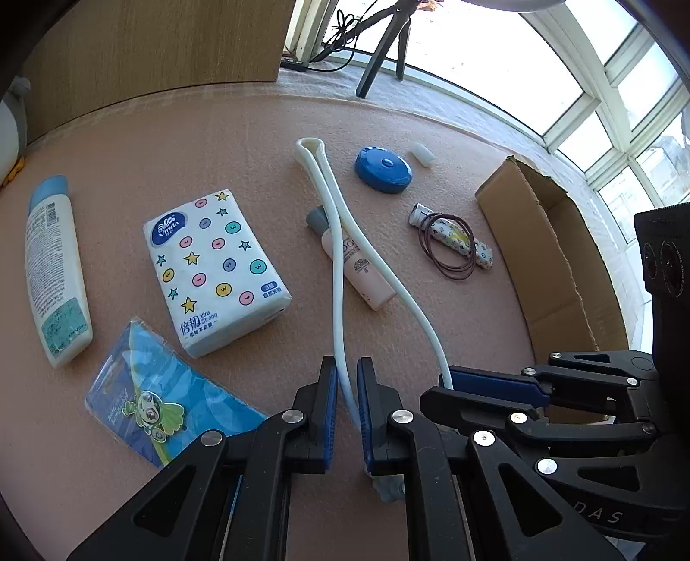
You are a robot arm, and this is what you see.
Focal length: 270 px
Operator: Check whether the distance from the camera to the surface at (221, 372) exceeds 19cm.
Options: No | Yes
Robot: No
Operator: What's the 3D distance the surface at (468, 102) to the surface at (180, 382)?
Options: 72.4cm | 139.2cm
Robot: 72.4cm
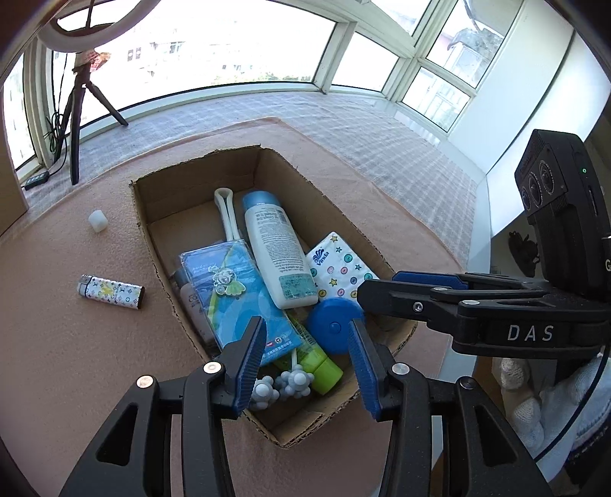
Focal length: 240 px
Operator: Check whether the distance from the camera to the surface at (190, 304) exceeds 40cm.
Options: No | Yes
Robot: No
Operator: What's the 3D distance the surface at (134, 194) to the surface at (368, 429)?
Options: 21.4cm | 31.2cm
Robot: 31.2cm
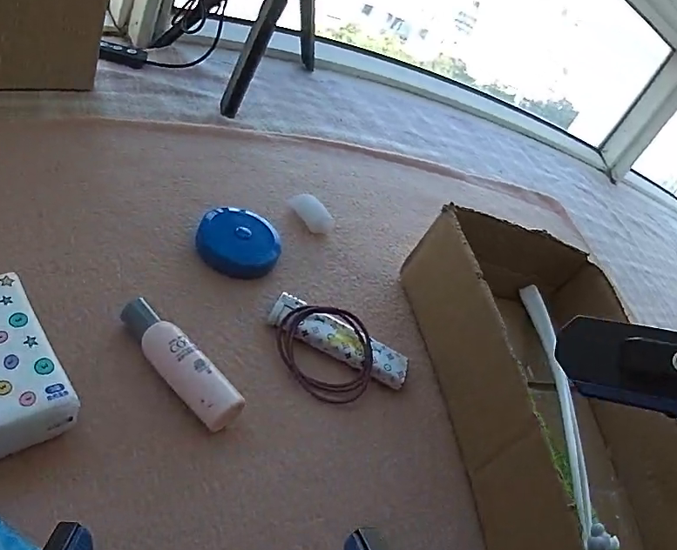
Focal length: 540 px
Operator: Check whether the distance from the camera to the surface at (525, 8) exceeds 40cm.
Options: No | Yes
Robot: Yes
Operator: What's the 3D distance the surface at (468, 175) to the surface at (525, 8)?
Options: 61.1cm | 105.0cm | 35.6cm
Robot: 35.6cm
